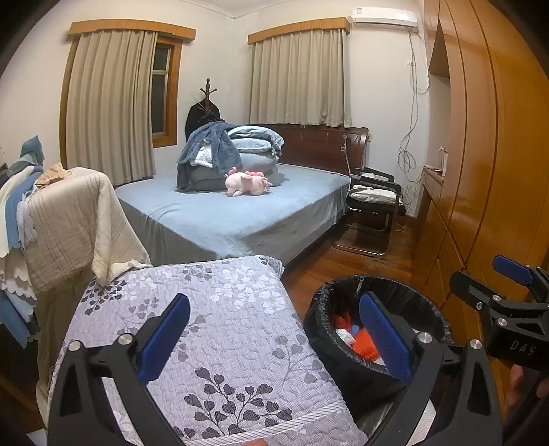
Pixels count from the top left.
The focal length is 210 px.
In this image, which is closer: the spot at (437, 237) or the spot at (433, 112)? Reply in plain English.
Checking the spot at (437, 237) against the spot at (433, 112), the one with less depth is the spot at (437, 237).
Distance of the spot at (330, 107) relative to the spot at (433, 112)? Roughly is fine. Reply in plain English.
Straight-line distance, the spot at (433, 112) to the spot at (330, 107): 126 centimeters.
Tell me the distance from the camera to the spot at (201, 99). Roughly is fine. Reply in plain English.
The photo places the spot at (201, 99) at a depth of 247 centimeters.
